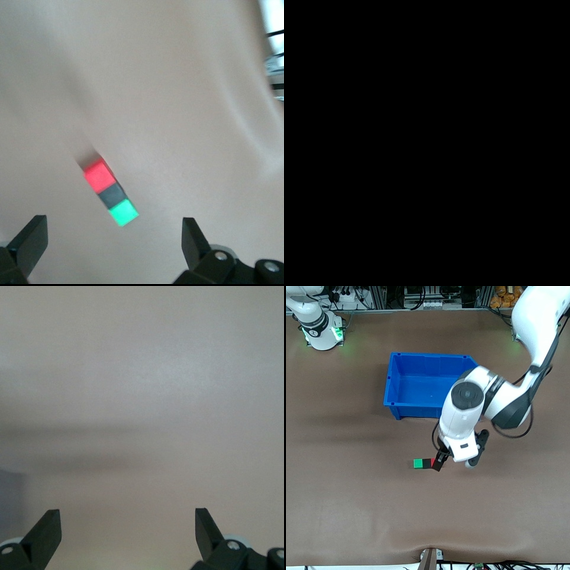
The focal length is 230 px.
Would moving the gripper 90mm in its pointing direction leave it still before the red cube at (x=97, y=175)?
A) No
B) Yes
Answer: B
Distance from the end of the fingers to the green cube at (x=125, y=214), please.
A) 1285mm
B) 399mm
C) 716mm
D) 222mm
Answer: D
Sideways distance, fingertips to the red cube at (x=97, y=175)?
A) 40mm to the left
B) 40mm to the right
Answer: A
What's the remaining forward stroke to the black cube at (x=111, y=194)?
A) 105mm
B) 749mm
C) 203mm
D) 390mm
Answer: C
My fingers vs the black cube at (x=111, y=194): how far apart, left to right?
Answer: 19mm to the left
